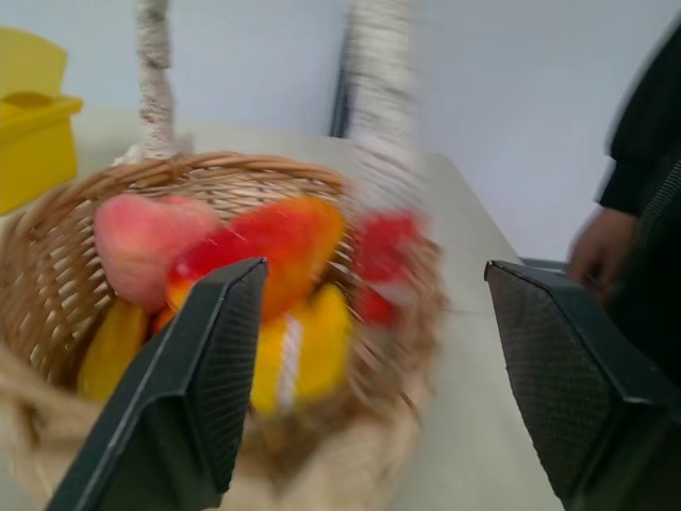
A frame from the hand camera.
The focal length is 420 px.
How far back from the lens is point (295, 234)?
218 millimeters.
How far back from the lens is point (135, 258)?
201 millimeters.
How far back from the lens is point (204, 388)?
62 millimeters.
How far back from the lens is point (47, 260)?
208 millimeters.
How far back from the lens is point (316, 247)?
228 millimeters.
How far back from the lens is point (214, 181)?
270 millimeters.
